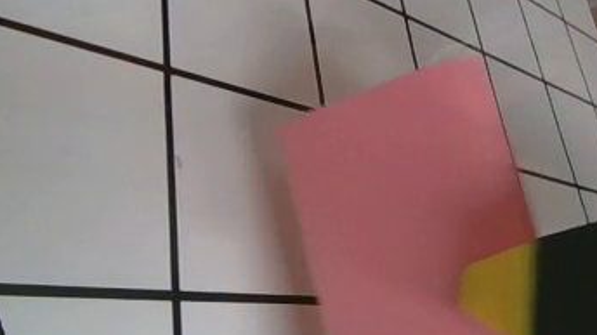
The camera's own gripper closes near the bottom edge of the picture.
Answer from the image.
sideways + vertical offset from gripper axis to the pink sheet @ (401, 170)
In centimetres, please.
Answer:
2.9 cm right, 8.6 cm down
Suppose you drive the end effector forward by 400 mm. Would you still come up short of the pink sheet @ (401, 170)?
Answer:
no
